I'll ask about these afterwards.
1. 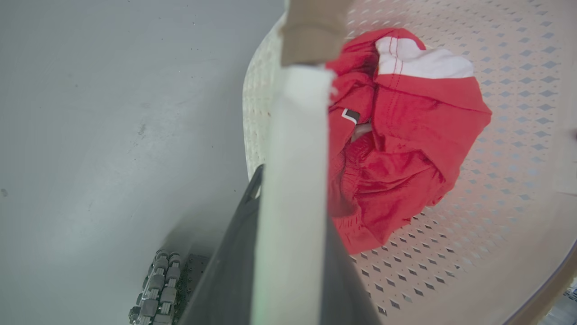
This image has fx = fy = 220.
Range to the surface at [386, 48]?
The range from the camera to the surface at [386, 48] is 203 mm.
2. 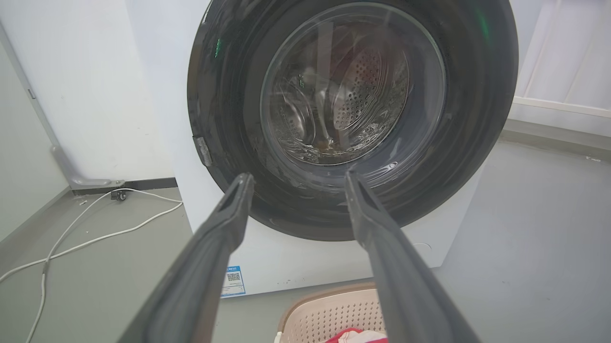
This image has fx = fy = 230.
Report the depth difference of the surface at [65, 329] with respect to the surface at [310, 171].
The surface at [65, 329] is more remote from the camera than the surface at [310, 171] by 91 mm.
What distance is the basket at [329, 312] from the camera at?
The z-distance from the camera to the basket at [329, 312] is 484 mm.
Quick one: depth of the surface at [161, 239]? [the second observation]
Relative to the camera, the surface at [161, 239] sits at a depth of 818 mm.
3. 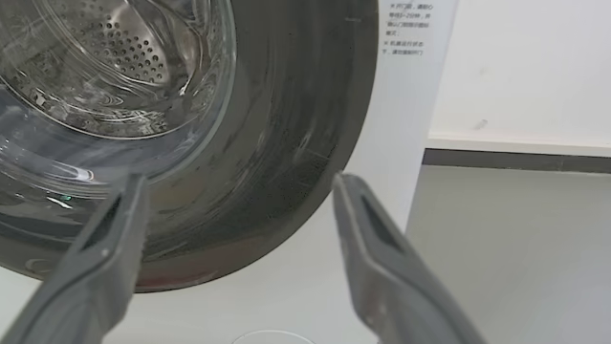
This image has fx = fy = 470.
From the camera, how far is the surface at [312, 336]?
From the viewpoint of this photo, the surface at [312, 336] is 562 mm away.
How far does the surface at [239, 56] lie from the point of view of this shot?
Judging by eye, the surface at [239, 56] is 348 mm from the camera.
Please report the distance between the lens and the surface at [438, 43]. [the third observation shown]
The camera is separated from the surface at [438, 43] by 362 mm.
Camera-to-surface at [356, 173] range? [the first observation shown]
In camera coordinates, the surface at [356, 173] has a depth of 232 mm.
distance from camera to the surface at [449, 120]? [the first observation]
The estimated depth of the surface at [449, 120] from the camera is 207 mm.
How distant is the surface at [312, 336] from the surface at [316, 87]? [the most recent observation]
Going straight from the surface at [316, 87] to the surface at [312, 336] covers 338 mm.
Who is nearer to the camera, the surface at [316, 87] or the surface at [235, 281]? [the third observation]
Between the surface at [316, 87] and the surface at [235, 281], the lens is nearest to the surface at [316, 87].
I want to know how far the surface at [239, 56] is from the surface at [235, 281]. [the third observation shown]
The direct distance between the surface at [239, 56] and the surface at [235, 281] works out to 265 mm.
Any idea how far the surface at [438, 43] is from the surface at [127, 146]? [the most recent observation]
The surface at [438, 43] and the surface at [127, 146] are 291 mm apart.
